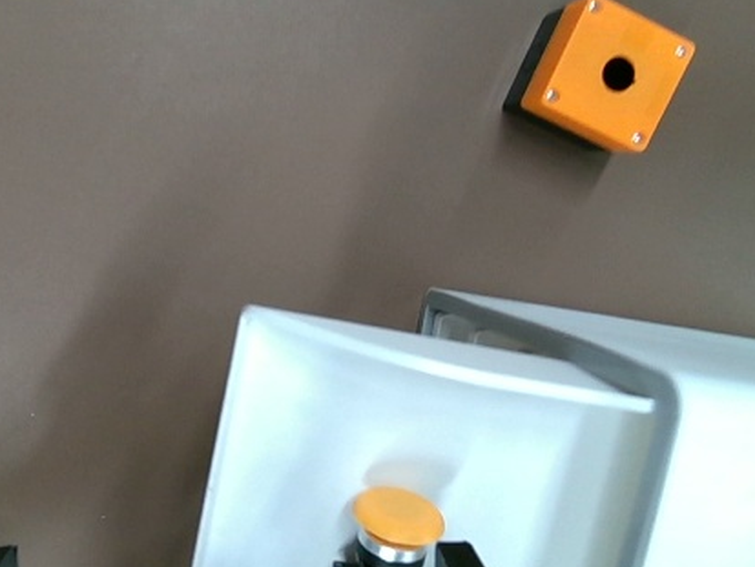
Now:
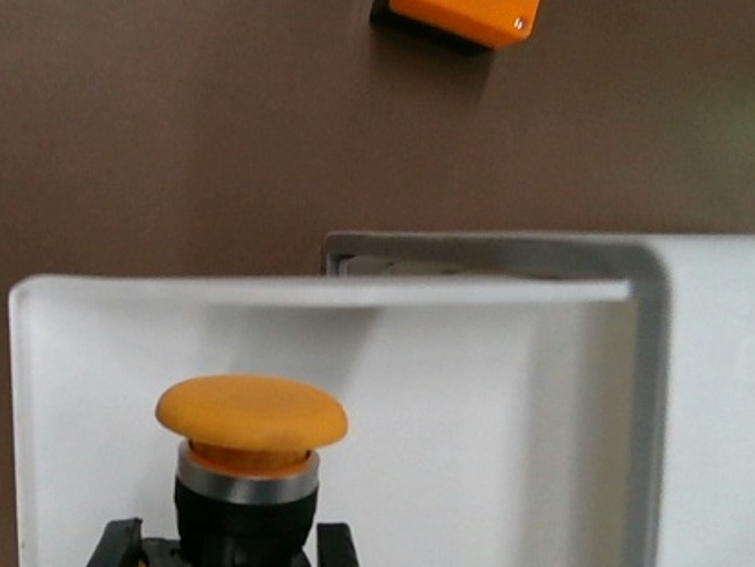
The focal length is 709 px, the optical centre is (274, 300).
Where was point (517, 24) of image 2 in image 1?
[634, 138]
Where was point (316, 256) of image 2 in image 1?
[417, 303]
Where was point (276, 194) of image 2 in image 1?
[392, 247]
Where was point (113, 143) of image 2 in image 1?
[263, 184]
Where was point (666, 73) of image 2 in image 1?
out of view
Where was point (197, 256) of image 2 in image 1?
[315, 289]
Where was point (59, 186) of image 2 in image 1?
[212, 214]
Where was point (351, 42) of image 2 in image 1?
[482, 125]
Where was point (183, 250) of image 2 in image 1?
[304, 282]
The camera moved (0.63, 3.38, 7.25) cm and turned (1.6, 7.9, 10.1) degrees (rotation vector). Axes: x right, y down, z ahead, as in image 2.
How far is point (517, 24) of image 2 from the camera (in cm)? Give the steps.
In image 1: (634, 138)
Lens distortion: small
Corrected for the turn = (634, 138) rotated by (-1.6, -7.9, -10.1) degrees = (487, 118)
Shift in y = 118 − 24 = 94 px
Pixels from centre = 118 − 300 = -182 px
Depth = (focal length × move down − pixels from centre × move ahead) / shift = (709 × 3.38 − (-182) × 7.25) / 94 = (2396.42 − (-1319.5)) / 94 = 3715.92 / 94 = 39.5 cm
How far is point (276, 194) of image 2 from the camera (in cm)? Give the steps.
In image 1: (392, 247)
Lens distortion: small
Corrected for the turn = (392, 247) rotated by (-1.6, -7.9, -10.1) degrees = (284, 256)
Shift in y = 256 − 194 = 62 px
Pixels from centre = 256 − 300 = -44 px
Depth = (focal length × move down − pixels from centre × move ahead) / shift = (709 × 3.38 − (-44) × 7.25) / 62 = (2396.42 − (-319)) / 62 = 2715.42 / 62 = 43.8 cm
